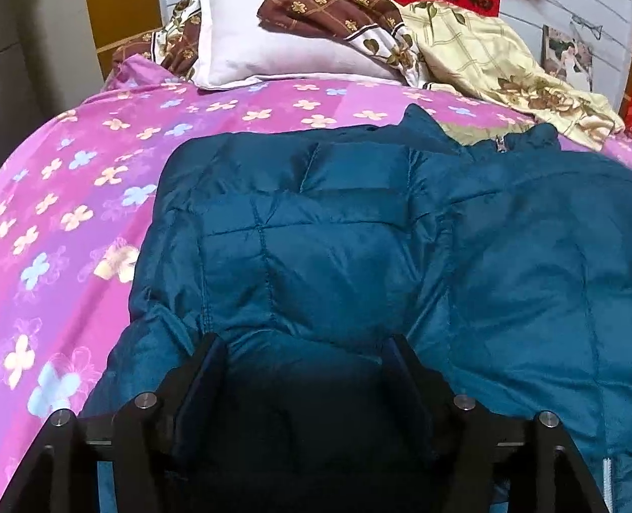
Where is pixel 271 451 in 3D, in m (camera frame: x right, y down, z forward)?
(-0.013, 0.061, 0.082)

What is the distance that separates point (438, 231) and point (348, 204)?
1.84 inches

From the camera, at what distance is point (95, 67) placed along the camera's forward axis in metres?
0.834

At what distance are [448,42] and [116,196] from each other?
818 millimetres

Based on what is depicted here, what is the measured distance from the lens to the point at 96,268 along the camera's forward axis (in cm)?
17.9

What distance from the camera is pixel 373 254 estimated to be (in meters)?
0.128

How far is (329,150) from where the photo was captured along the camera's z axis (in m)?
0.183

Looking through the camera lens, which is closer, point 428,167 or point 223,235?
point 223,235

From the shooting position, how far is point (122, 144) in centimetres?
33.6

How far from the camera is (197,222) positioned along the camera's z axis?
129 mm

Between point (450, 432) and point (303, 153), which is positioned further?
point (303, 153)

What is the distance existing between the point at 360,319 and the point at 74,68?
4.858 feet

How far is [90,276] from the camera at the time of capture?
179 mm

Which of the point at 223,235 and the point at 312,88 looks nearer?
the point at 223,235

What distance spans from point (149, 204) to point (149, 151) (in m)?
0.126

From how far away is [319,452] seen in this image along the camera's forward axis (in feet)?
0.272

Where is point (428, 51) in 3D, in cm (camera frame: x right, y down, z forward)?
(22.1, -39.9, 47.8)

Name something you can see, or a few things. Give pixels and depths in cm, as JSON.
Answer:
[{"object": "quilted teal jacket", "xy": [331, 250], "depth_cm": 12.5}, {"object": "white pillow", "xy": [266, 54], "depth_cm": 46.3}, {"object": "pink flowered bedspread", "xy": [53, 219], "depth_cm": 23.2}]
